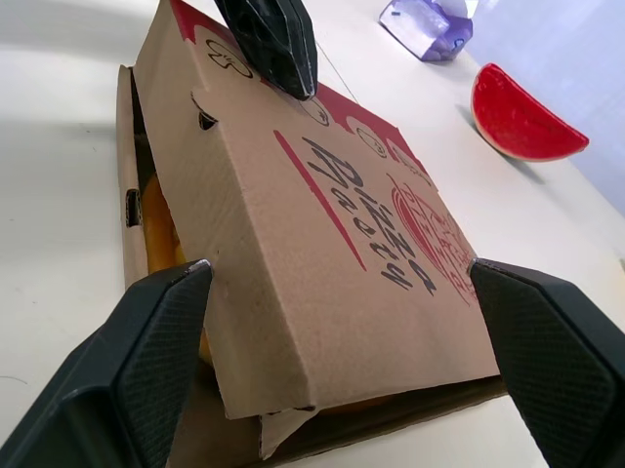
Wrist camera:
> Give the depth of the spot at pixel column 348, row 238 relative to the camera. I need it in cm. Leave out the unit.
13.3
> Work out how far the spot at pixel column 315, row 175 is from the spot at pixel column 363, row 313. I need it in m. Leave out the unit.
0.063
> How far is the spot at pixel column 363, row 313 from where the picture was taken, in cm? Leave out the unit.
10.5
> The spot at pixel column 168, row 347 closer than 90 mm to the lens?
Yes.
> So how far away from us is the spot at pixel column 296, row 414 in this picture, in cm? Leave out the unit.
8.9
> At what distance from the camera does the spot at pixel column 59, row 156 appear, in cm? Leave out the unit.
18.0
